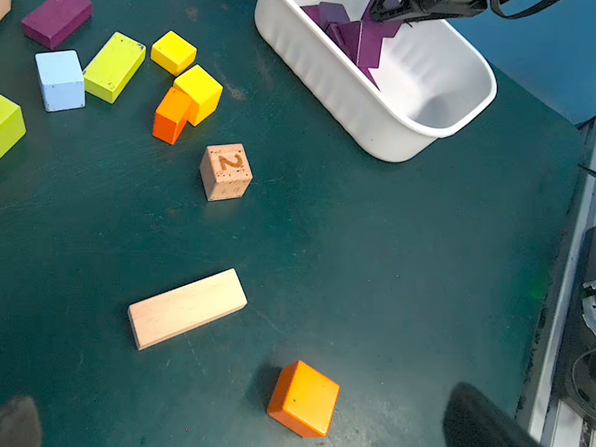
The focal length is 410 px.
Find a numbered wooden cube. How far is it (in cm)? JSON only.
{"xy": [224, 168], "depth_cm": 30.2}
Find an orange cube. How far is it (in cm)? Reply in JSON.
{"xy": [302, 407], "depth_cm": 23.8}
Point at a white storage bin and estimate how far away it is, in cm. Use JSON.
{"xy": [436, 80], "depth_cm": 45.8}
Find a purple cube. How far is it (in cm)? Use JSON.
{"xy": [50, 24], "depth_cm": 33.6}
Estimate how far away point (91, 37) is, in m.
0.362
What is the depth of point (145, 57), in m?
0.369
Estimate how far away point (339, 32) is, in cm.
42.6
